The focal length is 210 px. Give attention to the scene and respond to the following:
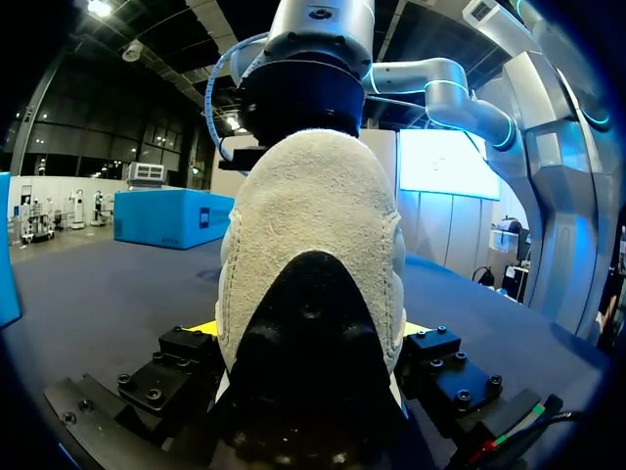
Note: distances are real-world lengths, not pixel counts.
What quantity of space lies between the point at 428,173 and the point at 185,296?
2062 millimetres

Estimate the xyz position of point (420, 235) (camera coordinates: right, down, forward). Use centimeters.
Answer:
(124.7, -4.9, 214.4)

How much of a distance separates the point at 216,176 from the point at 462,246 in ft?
11.078

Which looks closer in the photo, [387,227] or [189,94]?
[387,227]

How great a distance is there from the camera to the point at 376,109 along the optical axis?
160.75 inches

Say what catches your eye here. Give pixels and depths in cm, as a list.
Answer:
- shoe (308, 215): 6.2 cm

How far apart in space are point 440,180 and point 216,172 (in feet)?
9.120

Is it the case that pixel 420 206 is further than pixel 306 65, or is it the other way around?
pixel 420 206

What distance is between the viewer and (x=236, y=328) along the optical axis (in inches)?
2.23

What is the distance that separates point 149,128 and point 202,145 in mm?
2039

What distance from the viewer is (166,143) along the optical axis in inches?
180.14

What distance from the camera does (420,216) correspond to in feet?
6.906

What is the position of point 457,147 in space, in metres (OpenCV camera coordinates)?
(1.378, -0.871, 1.450)

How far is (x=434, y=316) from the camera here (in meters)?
0.198

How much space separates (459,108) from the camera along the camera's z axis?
0.314 meters

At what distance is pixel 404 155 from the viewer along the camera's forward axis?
1.810 m

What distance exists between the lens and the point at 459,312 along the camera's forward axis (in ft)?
0.658

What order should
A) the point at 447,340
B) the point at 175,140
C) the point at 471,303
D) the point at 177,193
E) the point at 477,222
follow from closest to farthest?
the point at 447,340 < the point at 471,303 < the point at 177,193 < the point at 477,222 < the point at 175,140
